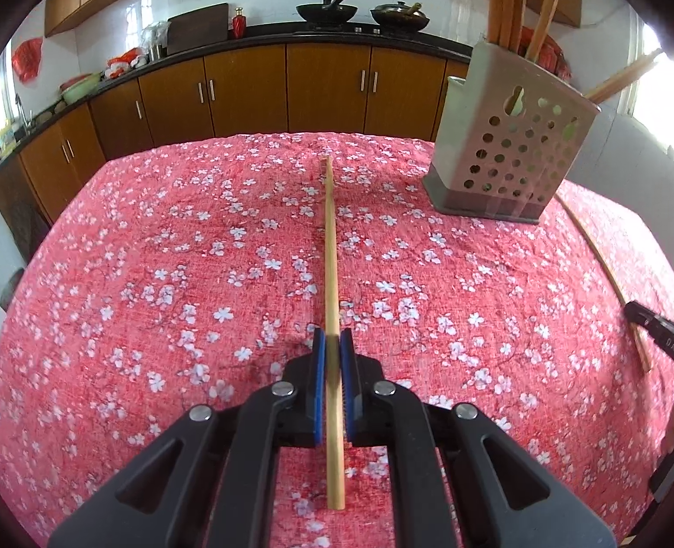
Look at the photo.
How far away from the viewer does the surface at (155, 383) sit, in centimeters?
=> 10.5 cm or so.
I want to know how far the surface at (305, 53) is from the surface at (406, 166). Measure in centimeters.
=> Approximately 105.9 cm.
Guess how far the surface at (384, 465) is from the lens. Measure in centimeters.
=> The surface at (384, 465) sits about 9.3 cm away.
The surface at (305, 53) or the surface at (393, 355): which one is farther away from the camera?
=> The surface at (305, 53) is further.
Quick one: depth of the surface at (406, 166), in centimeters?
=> The surface at (406, 166) sits about 24.7 cm away.
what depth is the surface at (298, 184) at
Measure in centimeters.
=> 21.5 cm.
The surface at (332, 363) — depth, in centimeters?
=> Close to 11.9 cm.
